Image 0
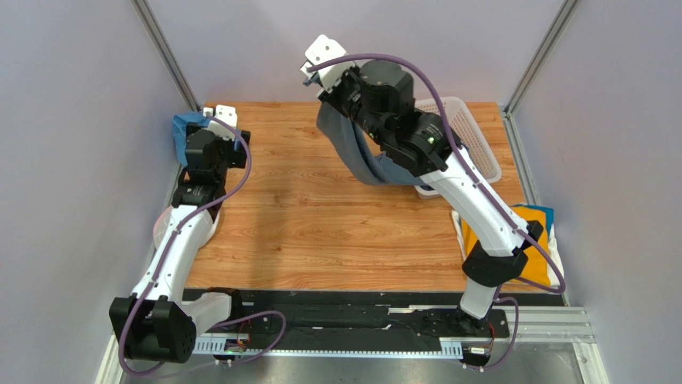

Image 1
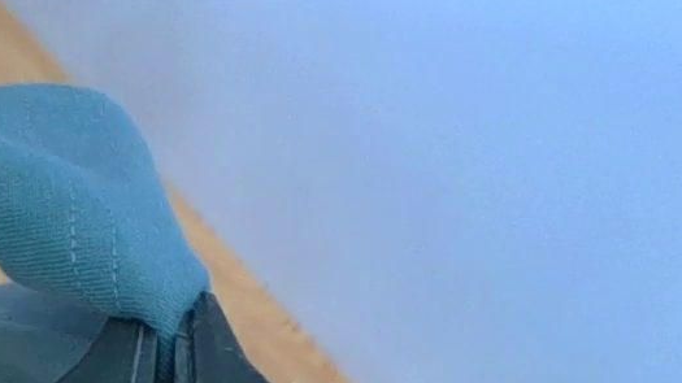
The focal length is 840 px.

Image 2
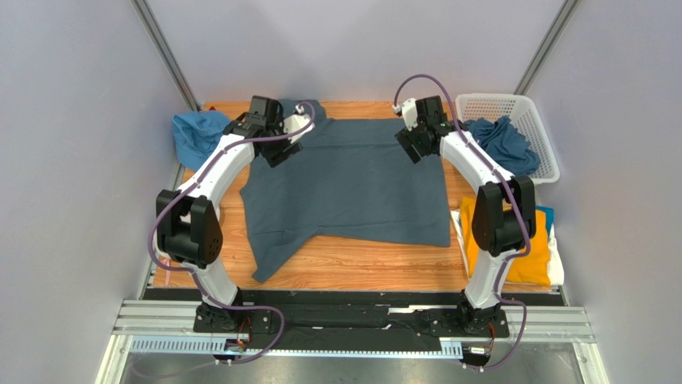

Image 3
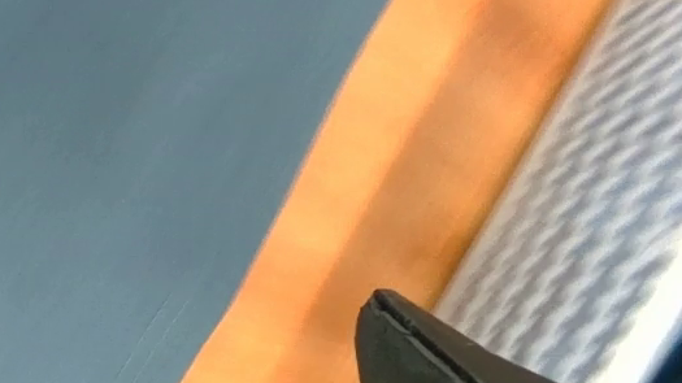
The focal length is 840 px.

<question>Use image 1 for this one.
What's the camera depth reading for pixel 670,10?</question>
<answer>0.507 metres</answer>
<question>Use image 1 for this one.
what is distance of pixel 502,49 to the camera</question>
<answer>0.555 metres</answer>
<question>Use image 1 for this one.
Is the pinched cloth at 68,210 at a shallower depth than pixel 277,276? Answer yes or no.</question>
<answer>yes</answer>
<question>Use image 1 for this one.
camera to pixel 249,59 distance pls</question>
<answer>0.634 metres</answer>
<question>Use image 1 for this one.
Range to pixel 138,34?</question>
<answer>0.663 metres</answer>
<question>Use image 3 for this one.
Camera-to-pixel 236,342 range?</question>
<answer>0.297 metres</answer>
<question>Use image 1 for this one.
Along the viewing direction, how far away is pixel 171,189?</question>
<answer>0.745 metres</answer>
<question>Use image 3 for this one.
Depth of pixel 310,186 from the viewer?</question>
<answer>0.296 metres</answer>
